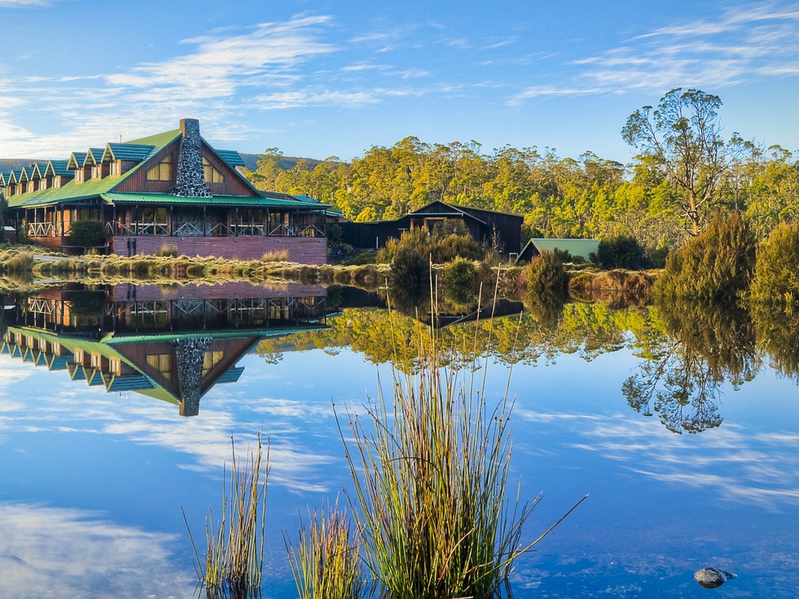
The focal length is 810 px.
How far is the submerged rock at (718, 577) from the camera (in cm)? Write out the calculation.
Edge pixels: (694, 576), (737, 576)
Real size ≈ 20.0 cm
Apparent size = 737 - 694 = 43 px
Depth = focal length × real size / apparent size = 810 × 20.0 / 43 = 376.7 cm
